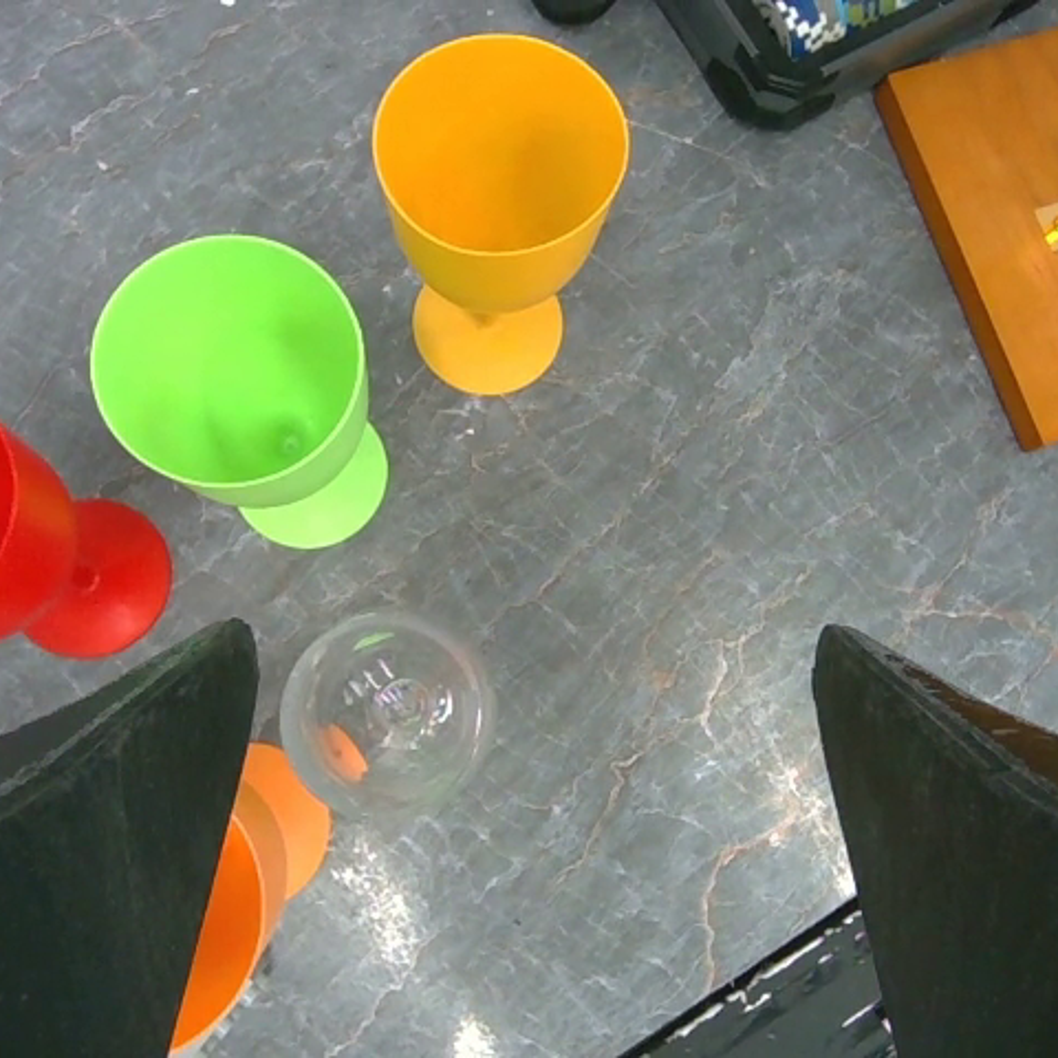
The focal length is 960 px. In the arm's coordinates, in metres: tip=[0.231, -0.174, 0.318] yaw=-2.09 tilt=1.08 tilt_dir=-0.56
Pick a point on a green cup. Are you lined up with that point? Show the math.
Green cup: pixel (228, 362)
Going straight down, the gripper lands at: (500, 695)
Error right in the picture ≈ -0.106 m
Error up in the picture ≈ 0.126 m
Picture right, in the arm's axes = (cos(yaw), sin(yaw)) = (cos(-2.09), sin(-2.09)) = (-0.496, -0.868)
Picture up, in the arm's axes = (-sin(yaw), cos(yaw)) = (0.868, -0.496)
Move = error right × picture right + error up × picture up = -0.106 × (-0.496, -0.868) + 0.126 × (0.868, -0.496) = (0.162, 0.030) m
New position = tip + move = (0.231, -0.174) + (0.162, 0.030) = (0.393, -0.144) m
Length of the move = √(0.162² + 0.030²) = 0.165 m
Lined up (within 0.02 m)? 0.165 ≥ 0.02, so no
